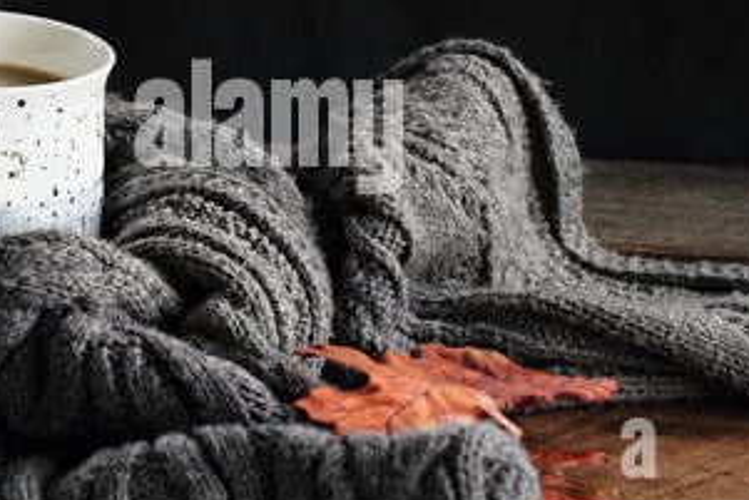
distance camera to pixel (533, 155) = 890 millimeters
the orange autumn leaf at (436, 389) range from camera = 705 millimeters
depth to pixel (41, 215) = 715 millimeters
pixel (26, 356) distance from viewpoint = 672 millimeters
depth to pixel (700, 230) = 937 millimeters
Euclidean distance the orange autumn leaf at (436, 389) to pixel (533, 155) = 203 millimeters
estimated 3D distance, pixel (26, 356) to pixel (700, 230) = 350 millimeters
